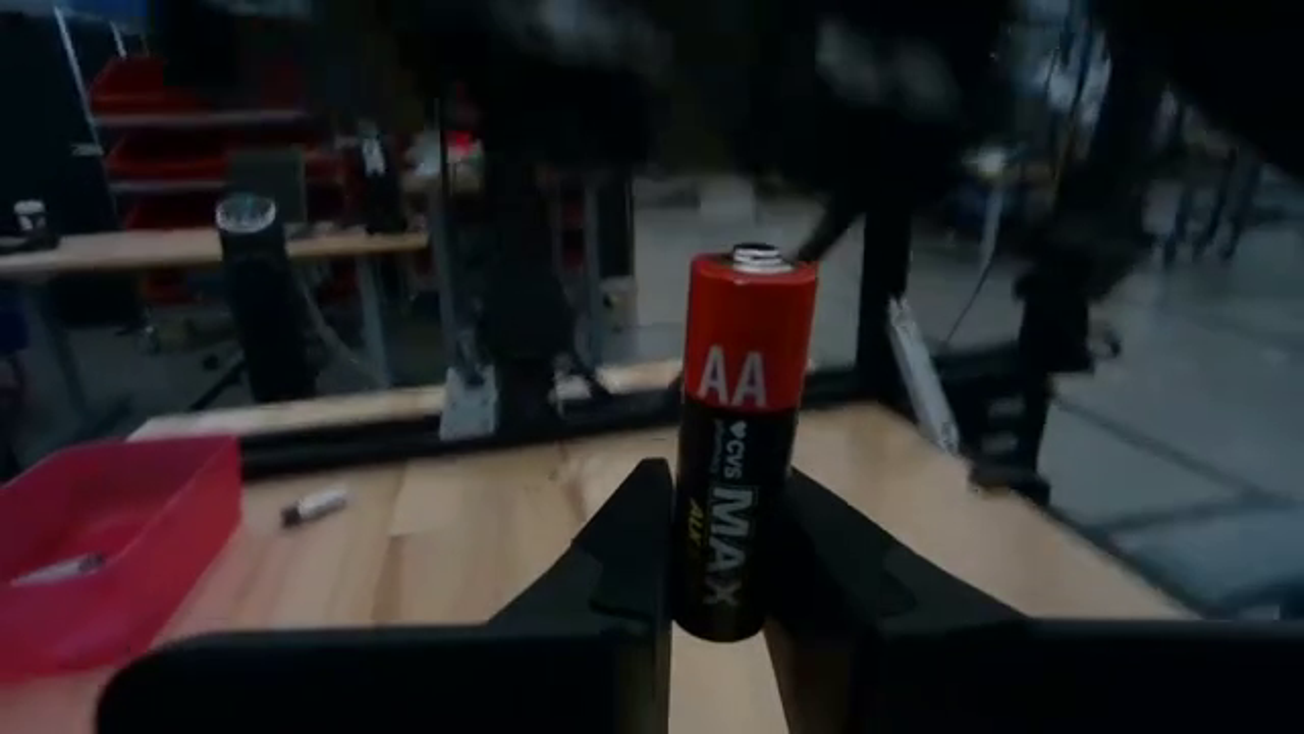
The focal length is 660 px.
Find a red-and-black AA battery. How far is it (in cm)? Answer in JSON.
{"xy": [748, 288], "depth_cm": 7.4}
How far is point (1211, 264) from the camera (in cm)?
501.1
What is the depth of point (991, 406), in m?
0.721
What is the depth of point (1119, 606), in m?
0.398
